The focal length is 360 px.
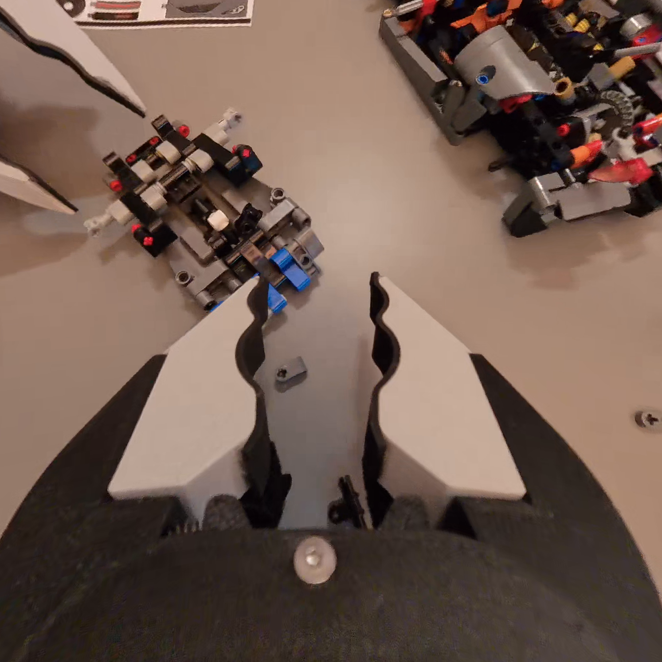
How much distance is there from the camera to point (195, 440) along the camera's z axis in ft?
0.230

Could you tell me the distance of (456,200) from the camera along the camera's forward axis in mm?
198

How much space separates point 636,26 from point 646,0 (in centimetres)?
1.1

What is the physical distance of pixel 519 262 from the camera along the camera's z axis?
0.622ft

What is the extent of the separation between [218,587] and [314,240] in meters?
0.152

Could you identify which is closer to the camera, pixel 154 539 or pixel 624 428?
pixel 154 539

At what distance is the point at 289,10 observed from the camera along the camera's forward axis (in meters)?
0.232

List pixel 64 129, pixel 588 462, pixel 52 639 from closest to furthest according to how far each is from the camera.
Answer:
pixel 52 639 → pixel 588 462 → pixel 64 129

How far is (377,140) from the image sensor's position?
0.208 meters

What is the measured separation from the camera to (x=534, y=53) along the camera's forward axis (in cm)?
18.0

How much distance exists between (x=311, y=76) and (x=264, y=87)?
3.1cm

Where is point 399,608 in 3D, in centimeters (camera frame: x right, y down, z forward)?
(0.8, 3.5, 4.7)

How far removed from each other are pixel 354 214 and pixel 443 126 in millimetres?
77

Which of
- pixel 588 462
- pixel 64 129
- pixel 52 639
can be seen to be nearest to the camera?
pixel 52 639

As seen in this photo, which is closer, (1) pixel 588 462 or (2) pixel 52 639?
(2) pixel 52 639

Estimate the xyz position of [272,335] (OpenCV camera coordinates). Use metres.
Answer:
(-0.030, 0.001, 0.181)

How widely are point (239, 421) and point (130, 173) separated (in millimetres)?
173

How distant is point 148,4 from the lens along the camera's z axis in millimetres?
234

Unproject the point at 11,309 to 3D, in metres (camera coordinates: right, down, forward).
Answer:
(-0.171, -0.012, 0.184)

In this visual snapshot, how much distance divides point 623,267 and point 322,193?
0.163 meters

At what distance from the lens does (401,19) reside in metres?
0.213

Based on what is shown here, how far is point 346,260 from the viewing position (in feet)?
0.625
